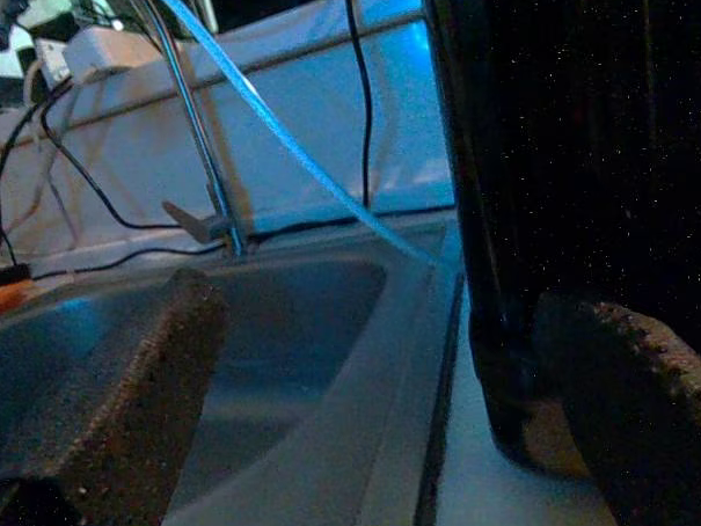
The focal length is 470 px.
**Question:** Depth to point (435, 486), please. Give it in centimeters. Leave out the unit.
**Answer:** 14.9

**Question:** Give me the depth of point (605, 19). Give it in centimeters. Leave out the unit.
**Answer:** 9.8

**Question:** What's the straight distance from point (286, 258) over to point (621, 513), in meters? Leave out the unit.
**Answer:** 0.425

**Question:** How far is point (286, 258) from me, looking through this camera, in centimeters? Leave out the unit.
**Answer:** 48.3

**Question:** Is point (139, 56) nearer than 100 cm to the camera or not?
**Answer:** Yes

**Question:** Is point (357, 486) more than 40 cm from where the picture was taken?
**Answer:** No

